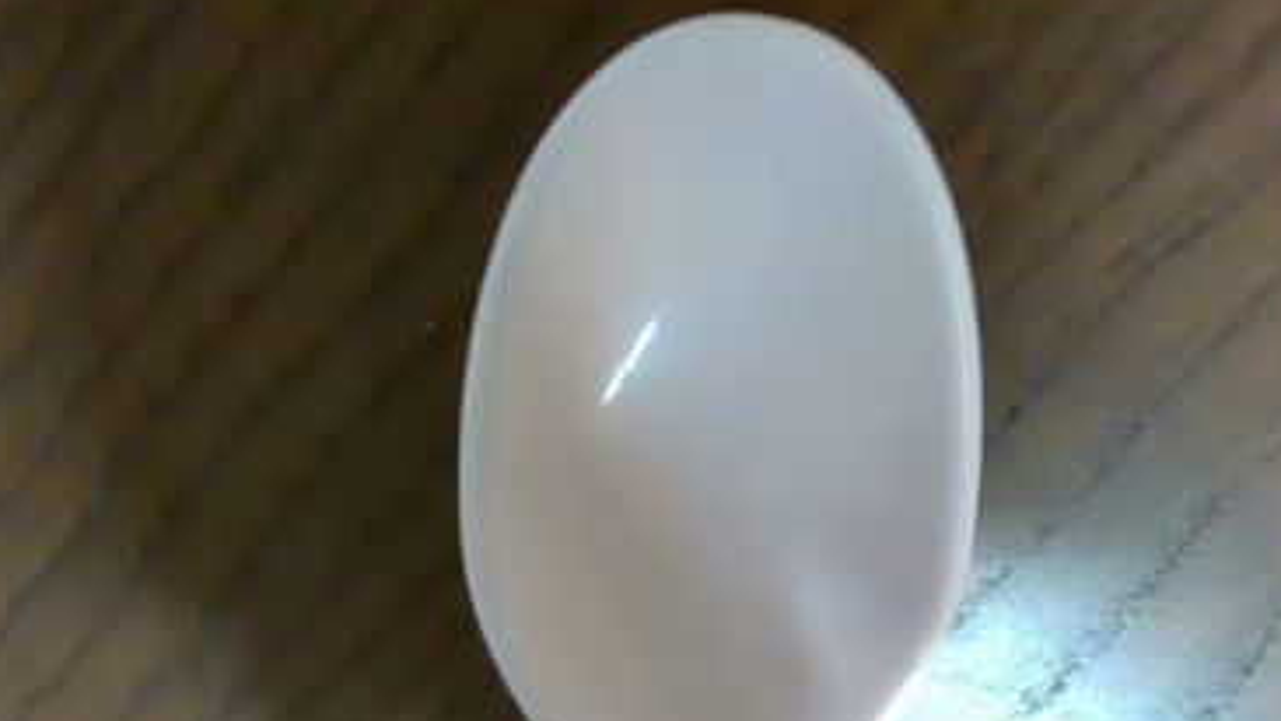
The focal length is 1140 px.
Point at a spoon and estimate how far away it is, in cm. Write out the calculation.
Position in the image: (719, 432)
Opposite edges: (470, 586), (957, 586)
Apparent size = 957 - 470 = 487 px
True size ≈ 3.4 cm
Depth = focal length * true size / apparent size = 1140 * 3.4 / 487 = 8.0 cm
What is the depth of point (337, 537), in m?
0.08
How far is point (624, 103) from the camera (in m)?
0.07
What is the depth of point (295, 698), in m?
0.09
